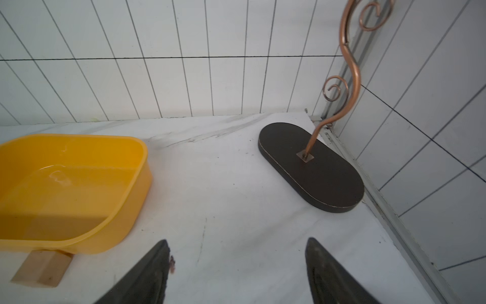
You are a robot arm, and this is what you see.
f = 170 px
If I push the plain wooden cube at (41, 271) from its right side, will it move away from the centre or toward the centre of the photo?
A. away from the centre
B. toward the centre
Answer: A. away from the centre
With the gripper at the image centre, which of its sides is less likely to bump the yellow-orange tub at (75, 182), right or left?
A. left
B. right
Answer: B. right
